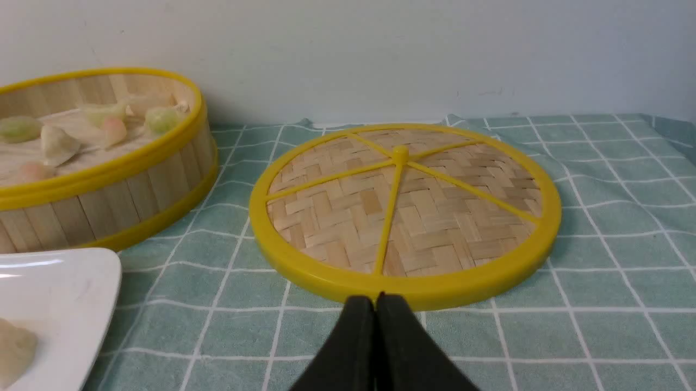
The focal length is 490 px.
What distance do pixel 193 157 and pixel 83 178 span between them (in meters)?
0.087

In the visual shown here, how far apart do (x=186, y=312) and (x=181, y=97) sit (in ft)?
0.814

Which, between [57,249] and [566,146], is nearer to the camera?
[57,249]

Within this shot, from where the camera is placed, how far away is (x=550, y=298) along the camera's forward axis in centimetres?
31.5

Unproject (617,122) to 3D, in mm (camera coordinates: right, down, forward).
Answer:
(288, -83, 529)

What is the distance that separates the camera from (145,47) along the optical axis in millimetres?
507

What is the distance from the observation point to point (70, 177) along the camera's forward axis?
1.108 ft

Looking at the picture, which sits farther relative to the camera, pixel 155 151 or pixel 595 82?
pixel 595 82

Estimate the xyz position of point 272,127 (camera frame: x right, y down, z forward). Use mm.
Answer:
(-83, -80, 546)

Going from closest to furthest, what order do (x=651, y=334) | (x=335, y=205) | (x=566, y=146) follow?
(x=651, y=334) < (x=335, y=205) < (x=566, y=146)

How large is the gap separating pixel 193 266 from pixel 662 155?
43.5 centimetres

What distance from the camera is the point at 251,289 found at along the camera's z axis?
1.103 feet

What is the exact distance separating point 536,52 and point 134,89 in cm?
41.8

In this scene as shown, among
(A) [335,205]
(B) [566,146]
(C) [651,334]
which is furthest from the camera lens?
(B) [566,146]

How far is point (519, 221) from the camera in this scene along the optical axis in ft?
1.154

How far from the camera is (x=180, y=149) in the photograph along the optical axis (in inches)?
15.16

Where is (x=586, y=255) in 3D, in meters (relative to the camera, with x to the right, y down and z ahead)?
(0.168, 0.039, 0.349)

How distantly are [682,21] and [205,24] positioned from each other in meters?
0.475

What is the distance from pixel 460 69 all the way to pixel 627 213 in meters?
0.226

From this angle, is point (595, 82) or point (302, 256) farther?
point (595, 82)

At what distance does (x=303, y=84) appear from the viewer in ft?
1.754

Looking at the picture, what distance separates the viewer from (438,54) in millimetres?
514

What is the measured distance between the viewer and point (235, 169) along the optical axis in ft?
1.563
